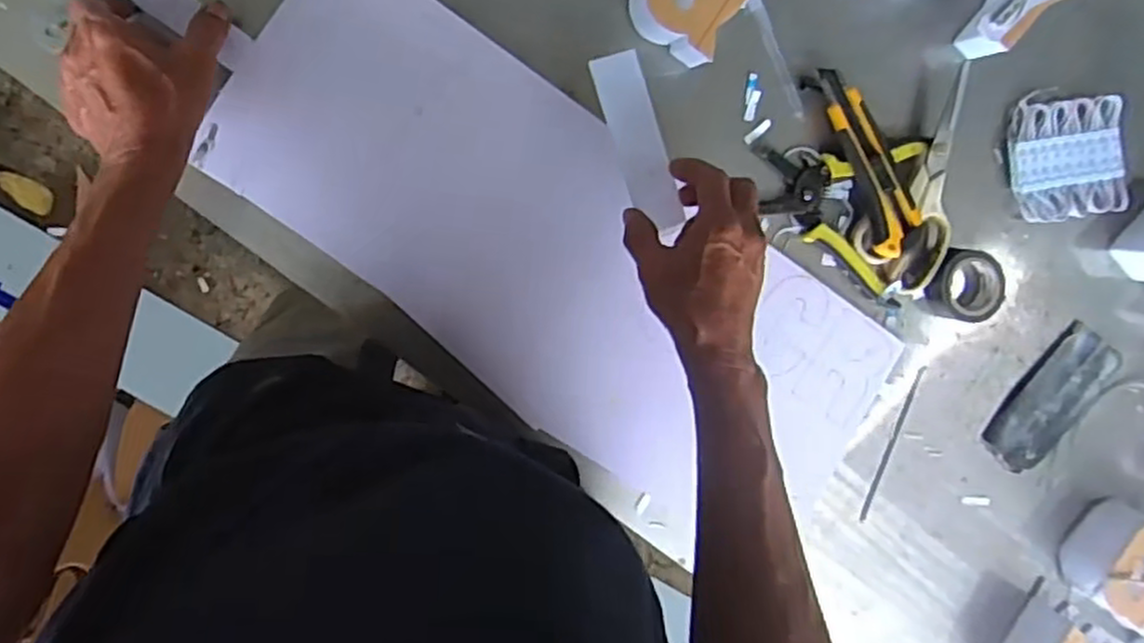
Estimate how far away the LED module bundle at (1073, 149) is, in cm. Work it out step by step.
Endpoints: (1052, 93), (1052, 223)
True size ≈ 11.0 cm
Apparent size = 223 - 93 = 130 px
Focal length ≈ 730 px
Depth = focal length * true size / apparent size = 730 * 11.0 / 130 = 61.8 cm
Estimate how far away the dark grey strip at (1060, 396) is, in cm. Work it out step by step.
Endpoints: (1102, 337), (997, 459)
True size ≈ 14.0 cm
Apparent size = sqrt((1102 - 997)^2 + (459 - 337)^2) = 161 px
Depth = focal length * true size / apparent size = 730 * 14.0 / 161 = 63.5 cm
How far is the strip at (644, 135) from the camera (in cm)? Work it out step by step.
Endpoints: (611, 54), (671, 245)
True size ≈ 14.4 cm
Apparent size = sqrt((671 - 611)^2 + (245 - 54)^2) = 200 px
Depth = focal length * true size / apparent size = 730 * 14.4 / 200 = 52.6 cm
